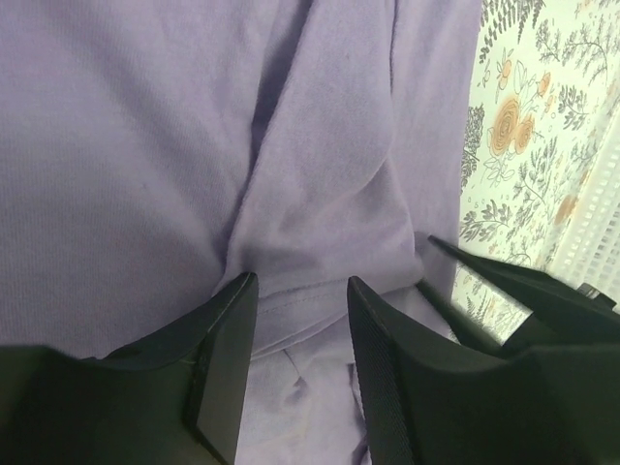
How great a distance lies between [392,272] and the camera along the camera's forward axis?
192 millimetres

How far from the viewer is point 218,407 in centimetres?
8.8

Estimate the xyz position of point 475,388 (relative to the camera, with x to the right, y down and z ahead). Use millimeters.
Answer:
(20, 18, 44)

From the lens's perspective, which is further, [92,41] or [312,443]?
[312,443]

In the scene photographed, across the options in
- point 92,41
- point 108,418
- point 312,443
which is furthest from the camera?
point 312,443

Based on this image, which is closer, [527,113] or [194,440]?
[194,440]

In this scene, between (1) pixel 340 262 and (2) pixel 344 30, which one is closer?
(2) pixel 344 30

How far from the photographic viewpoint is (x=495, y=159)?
0.28 meters

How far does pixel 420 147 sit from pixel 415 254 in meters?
0.06

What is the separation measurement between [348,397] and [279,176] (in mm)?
175

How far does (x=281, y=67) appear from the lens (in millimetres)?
125

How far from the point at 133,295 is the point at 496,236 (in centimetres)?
31.4

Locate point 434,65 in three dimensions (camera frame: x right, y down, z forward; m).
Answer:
(0.062, -0.081, 0.178)

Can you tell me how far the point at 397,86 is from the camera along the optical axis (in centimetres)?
16.5

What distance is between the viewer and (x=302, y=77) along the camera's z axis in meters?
0.13

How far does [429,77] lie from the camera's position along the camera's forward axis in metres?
0.18

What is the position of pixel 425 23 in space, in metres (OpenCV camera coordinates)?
(0.054, -0.093, 0.165)

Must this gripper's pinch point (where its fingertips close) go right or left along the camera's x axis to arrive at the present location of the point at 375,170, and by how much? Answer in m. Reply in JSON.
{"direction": "right", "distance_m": 0.032}

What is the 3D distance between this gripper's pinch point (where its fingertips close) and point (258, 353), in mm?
37

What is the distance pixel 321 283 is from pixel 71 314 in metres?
0.10

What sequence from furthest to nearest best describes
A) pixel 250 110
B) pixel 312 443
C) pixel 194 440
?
pixel 312 443 > pixel 250 110 > pixel 194 440

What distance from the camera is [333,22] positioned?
0.422ft

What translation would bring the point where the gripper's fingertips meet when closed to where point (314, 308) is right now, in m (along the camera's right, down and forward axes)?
(0.007, 0.015, 0.022)

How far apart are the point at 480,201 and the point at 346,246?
0.16 m

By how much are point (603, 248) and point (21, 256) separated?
0.66m

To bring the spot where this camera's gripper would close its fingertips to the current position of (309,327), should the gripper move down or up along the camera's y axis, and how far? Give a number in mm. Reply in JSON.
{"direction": "down", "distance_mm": 24}

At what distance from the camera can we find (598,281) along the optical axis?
0.55 meters
